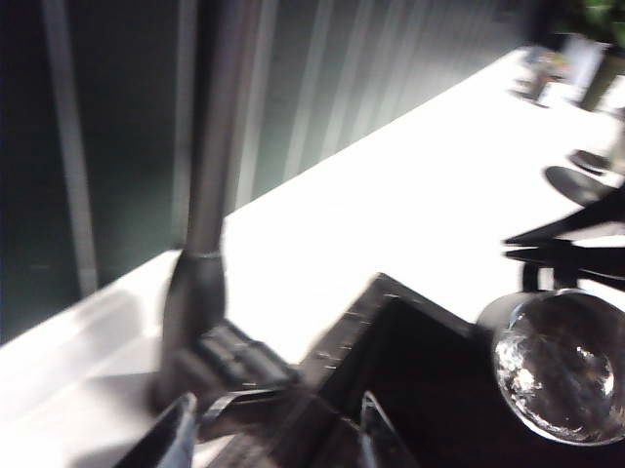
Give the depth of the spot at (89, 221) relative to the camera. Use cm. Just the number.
26.0

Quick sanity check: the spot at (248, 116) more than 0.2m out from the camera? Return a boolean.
true

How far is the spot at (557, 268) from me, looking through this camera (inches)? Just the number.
10.8

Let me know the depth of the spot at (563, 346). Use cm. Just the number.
26.1

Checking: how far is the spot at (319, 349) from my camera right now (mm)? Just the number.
372

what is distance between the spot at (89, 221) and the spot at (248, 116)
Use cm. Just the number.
14.4

